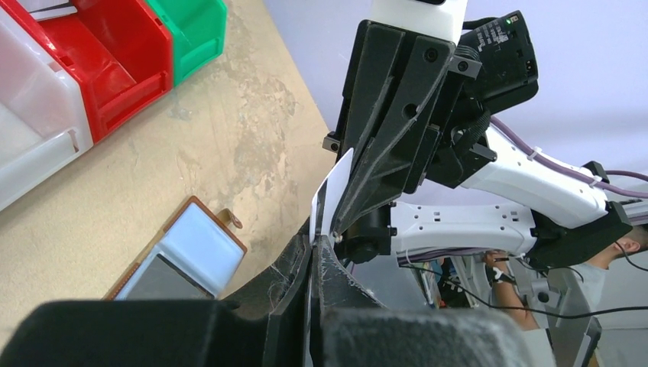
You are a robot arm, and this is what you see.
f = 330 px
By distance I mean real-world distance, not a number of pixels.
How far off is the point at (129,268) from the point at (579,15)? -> 72.0 centimeters
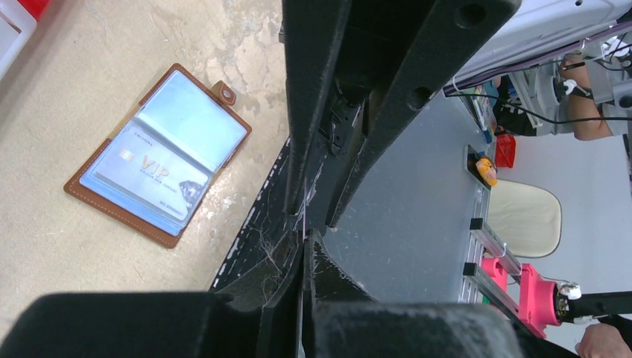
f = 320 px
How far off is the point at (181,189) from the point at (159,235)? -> 4.8 centimeters
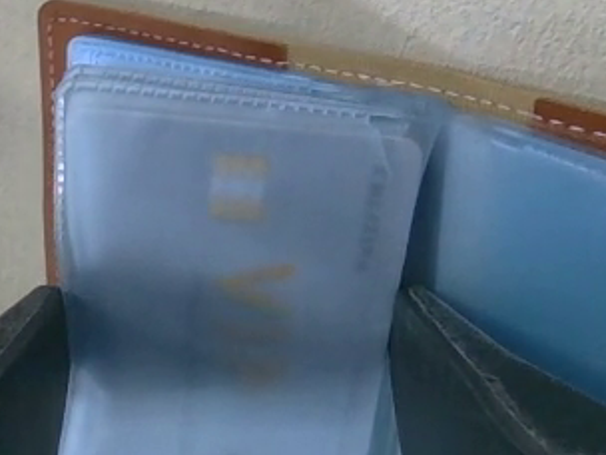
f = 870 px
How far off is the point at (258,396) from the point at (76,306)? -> 3.4 centimeters
